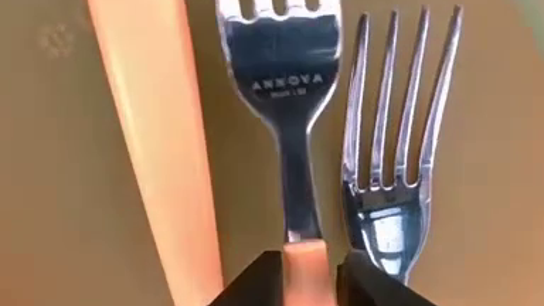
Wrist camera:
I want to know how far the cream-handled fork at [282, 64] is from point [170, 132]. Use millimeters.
28 millimeters.
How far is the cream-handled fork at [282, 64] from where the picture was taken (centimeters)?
10.0 centimeters.
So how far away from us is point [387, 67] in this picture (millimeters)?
117 millimeters.
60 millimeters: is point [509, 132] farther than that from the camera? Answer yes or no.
Yes.
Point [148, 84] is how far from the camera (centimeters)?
9.5 centimeters.
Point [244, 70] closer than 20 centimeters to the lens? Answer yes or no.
Yes.
